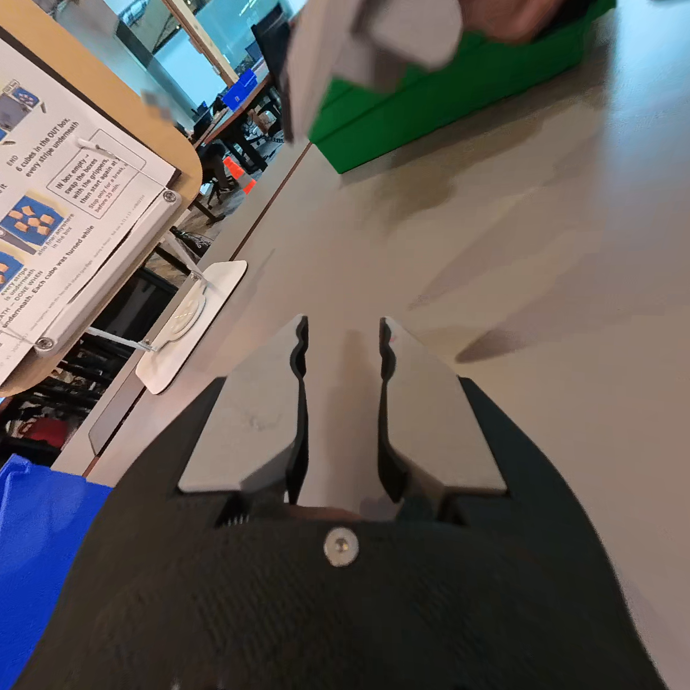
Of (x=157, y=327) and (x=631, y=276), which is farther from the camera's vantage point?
(x=157, y=327)

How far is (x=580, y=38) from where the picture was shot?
21.7 centimetres

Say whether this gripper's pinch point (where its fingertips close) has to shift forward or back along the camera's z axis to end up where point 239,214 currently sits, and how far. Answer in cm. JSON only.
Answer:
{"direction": "forward", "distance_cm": 45.6}

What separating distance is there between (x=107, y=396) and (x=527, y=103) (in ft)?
2.261

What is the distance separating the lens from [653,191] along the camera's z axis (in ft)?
0.492

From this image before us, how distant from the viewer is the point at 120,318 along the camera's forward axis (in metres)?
1.638

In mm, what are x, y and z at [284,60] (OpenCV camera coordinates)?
(-494, -2322, 2363)

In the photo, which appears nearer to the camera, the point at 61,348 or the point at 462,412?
the point at 462,412

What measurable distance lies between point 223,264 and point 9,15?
297 millimetres

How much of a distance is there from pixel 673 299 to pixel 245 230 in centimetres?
55.3

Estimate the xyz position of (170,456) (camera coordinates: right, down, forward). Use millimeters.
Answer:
(-41, 26, 69)

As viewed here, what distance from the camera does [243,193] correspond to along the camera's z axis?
4142 millimetres

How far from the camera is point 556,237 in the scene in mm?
169

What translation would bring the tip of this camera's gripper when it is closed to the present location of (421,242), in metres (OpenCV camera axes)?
(0.062, -0.069, 0.082)

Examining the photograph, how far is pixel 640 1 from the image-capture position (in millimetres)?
228

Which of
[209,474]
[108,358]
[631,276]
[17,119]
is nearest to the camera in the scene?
[209,474]

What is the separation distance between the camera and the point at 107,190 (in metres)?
0.300

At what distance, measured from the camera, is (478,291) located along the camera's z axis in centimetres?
18.0

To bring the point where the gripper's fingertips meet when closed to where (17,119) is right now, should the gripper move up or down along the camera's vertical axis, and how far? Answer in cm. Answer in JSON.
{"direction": "up", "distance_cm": 19.4}

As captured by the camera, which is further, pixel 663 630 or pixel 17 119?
pixel 17 119

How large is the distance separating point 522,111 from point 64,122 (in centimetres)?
42.7

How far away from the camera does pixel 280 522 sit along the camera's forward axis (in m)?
0.053

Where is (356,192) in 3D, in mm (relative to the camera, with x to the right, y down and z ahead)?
(14, -182, 347)

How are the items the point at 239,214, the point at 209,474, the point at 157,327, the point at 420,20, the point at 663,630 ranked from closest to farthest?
1. the point at 209,474
2. the point at 663,630
3. the point at 420,20
4. the point at 157,327
5. the point at 239,214

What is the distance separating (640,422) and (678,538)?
0.038m

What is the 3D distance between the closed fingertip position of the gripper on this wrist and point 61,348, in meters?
0.314

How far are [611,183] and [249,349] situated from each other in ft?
1.005
